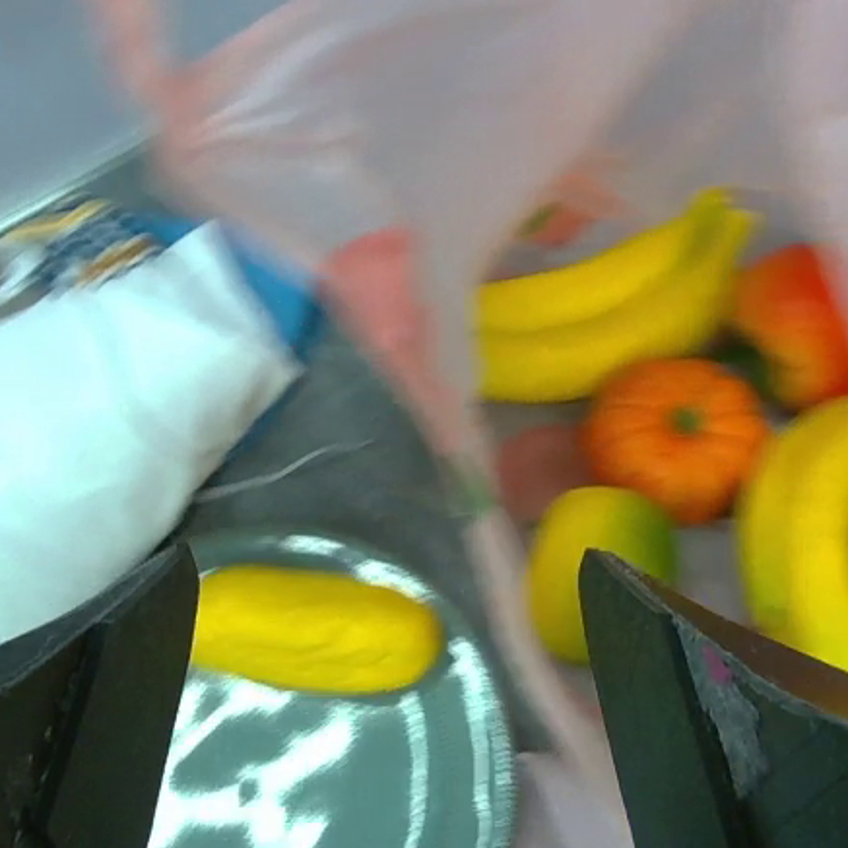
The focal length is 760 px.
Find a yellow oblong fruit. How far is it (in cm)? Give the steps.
Location: (288, 629)
Opposite edges: (313, 689), (326, 574)
Size in pixels = √((326 - 313)² + (689 - 574)²) = 116 px
Real size ≈ 4.7 cm
Distance = focal length × real size / size in pixels = 760 × 4.7 / 116 = 30.8 cm
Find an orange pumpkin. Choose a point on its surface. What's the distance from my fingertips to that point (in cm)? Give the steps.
Where the fingertips would meet: pixel (388, 573), depth ≈ 14.9 cm
Orange pumpkin: pixel (676, 427), depth ≈ 33.0 cm
Forward = object depth - fingertip depth = 33.0 - 14.9 = 18.1 cm
Right of the fingertips ≈ 12.3 cm
Down from the fingertips ≈ -3.8 cm
Straight-line distance = √(forward² + right² + down²) = √(18.1² + 12.3² + (-3.8)²) = 22.2 cm
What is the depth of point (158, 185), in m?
0.49
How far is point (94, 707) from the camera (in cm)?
9.9
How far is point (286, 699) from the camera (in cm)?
33.8
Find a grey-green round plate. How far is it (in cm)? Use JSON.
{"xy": [313, 814], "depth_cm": 31.8}
